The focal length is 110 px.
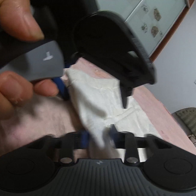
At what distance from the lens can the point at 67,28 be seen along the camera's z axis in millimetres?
84

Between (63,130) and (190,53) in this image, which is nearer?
(63,130)

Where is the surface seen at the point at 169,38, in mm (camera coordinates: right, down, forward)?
(1102, -950, 1305)

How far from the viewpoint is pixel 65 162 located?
0.177 ft

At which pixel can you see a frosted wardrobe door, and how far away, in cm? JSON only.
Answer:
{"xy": [150, 22], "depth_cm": 99.2}

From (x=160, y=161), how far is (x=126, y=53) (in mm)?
91

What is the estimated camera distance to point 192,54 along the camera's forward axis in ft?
3.683

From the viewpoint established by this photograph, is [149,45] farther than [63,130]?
Yes

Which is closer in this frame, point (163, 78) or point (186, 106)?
point (186, 106)

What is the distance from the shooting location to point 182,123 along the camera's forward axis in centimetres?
117.7

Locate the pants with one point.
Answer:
(100, 98)

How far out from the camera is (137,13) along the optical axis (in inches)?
32.66

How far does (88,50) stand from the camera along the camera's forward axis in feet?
0.341

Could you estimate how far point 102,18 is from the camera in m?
0.075

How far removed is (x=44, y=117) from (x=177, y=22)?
6.983 feet

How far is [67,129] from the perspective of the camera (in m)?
0.176

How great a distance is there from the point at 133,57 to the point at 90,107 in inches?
4.12

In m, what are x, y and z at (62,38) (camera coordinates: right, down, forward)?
(-0.034, -0.056, 0.092)

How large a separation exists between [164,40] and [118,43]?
1.837 m
